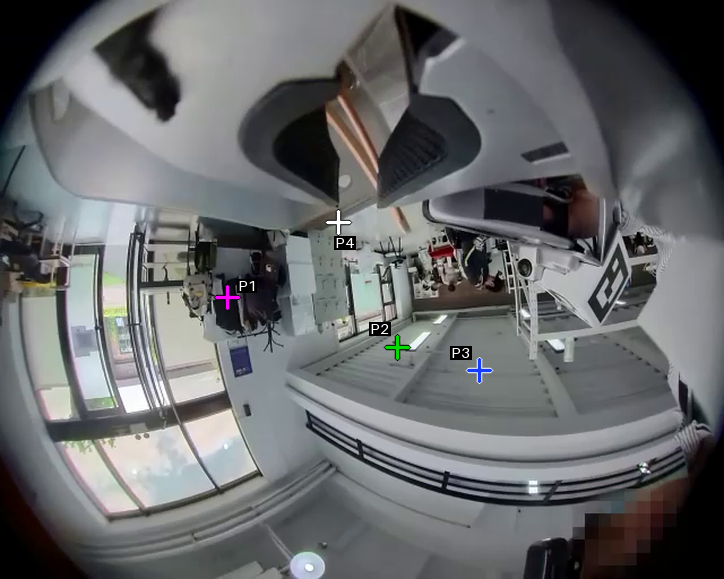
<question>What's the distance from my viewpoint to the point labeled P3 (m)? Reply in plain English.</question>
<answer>The range from the camera to the point labeled P3 is 2.28 m.</answer>
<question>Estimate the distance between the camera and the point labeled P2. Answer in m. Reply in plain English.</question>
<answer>From the lens, the point labeled P2 is about 3.41 m away.</answer>
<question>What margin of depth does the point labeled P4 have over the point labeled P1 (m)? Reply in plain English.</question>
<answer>Along the optical axis, the point labeled P4 is offset behind the point labeled P1 by 0.93 m.</answer>
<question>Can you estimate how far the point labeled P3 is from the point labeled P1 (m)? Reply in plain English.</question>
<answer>Taking depth into account, the point labeled P1 and the point labeled P3 are 3.96 m apart.</answer>
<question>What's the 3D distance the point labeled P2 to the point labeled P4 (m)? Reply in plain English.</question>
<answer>The 3D distance between the point labeled P2 and the point labeled P4 comes to 2.75 m.</answer>
